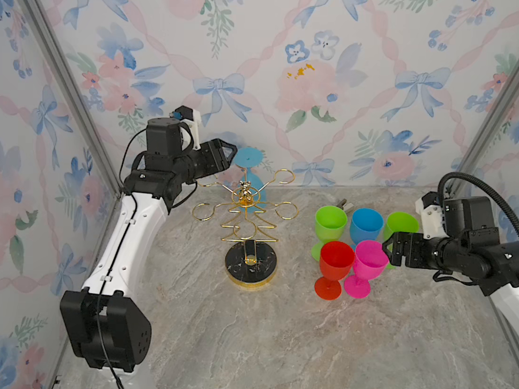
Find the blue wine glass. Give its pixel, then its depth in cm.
(365, 224), 93.0 cm
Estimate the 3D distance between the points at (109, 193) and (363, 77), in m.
0.913
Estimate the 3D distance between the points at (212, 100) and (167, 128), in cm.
46.2
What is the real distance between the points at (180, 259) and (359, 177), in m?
0.671
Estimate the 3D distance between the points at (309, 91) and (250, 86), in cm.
16.6
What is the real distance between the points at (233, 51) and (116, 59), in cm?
30.6
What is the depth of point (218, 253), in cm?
106.3
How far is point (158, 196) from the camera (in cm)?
56.9
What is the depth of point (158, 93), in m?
0.999
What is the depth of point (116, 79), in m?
0.958
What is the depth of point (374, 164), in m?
1.202
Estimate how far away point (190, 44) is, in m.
0.896
